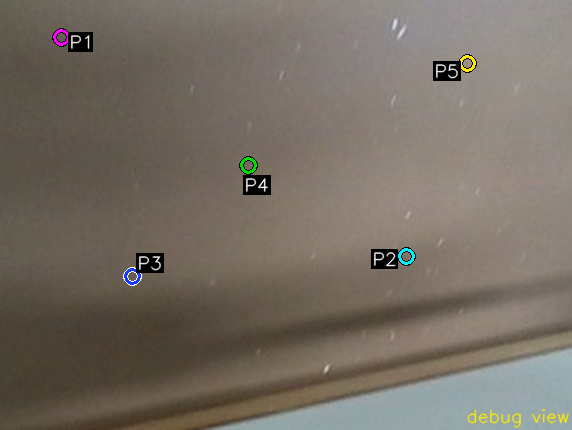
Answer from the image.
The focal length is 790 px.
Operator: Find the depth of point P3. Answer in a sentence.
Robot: Point P3 lies at roughly 28.0 cm from the camera.
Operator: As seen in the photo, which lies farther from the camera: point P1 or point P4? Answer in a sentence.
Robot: Of point P1 and point P4, the one with the larger depth is point P4.
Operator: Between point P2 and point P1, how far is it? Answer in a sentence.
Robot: The distance from point P1 to point P2 is 16.6 cm.
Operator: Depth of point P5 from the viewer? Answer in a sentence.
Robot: In camera coordinates, point P5 has a depth of 31.1 cm.
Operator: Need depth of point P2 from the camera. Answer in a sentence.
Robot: Point P2 appears at a camera distance of 33.4 cm.
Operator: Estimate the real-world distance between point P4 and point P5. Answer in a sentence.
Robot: The real-world distance between point P4 and point P5 is approximately 9.5 cm.
